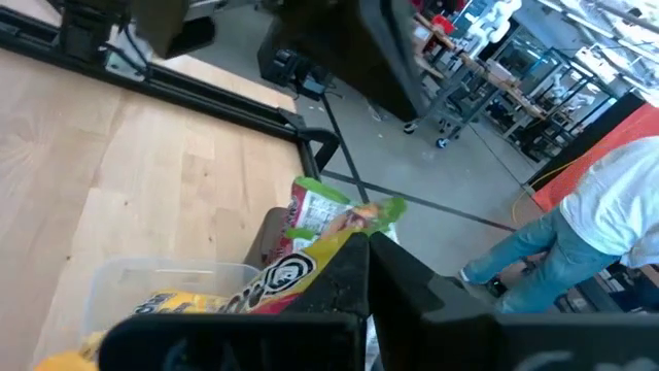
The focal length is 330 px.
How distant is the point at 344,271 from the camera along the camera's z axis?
0.075 m

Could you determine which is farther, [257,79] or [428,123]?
[428,123]

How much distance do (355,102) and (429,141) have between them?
1.050 m

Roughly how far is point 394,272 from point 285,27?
0.125 meters

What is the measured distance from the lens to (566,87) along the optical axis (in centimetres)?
462.7

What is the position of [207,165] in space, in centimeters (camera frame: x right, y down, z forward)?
(-17.8, -3.4, 48.4)

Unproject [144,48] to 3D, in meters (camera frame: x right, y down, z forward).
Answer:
(-0.305, -0.230, 0.544)

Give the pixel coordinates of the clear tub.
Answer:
[135, 283]

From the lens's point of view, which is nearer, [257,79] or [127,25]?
[127,25]

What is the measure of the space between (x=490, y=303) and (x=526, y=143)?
144.79 inches

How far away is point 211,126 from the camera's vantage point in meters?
0.553

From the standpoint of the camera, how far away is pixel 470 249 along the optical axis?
8.559 feet

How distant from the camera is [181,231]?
0.388 metres

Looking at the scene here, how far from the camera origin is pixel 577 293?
88.60 inches

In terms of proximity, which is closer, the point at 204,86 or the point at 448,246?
the point at 204,86

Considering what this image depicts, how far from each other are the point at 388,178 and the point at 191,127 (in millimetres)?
2265

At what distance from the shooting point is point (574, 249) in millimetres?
1764

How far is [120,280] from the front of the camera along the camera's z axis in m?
0.315
